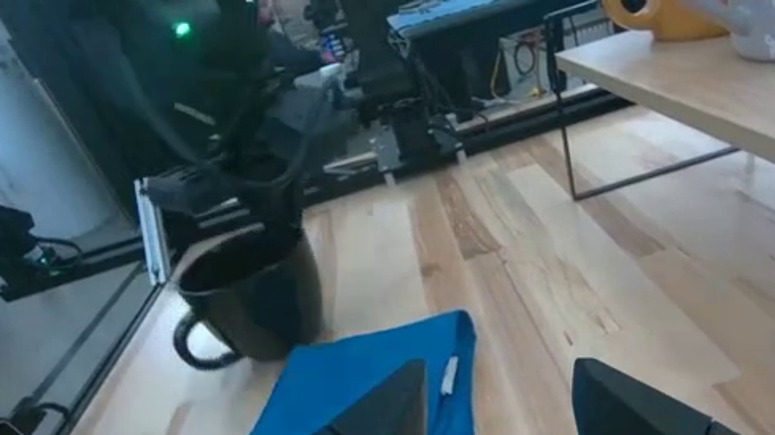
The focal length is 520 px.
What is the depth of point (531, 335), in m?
0.38
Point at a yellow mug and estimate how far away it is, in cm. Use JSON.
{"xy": [677, 24], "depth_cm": 38.2}
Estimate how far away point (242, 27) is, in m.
0.33
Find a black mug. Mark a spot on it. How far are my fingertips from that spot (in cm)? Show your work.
Where the fingertips would meet: pixel (499, 374), depth ≈ 10.9 cm
Black mug: pixel (250, 288), depth ≈ 39.3 cm
Forward = object depth - fingertip depth = 39.3 - 10.9 = 28.4 cm
Right of the fingertips ≈ -16.3 cm
Down from the fingertips ≈ -1.8 cm
Straight-line distance = sqrt(forward^2 + right^2 + down^2) = sqrt(28.4^2 + (-16.3)^2 + (-1.8)^2) = 32.8 cm
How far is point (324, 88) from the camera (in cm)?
38.4
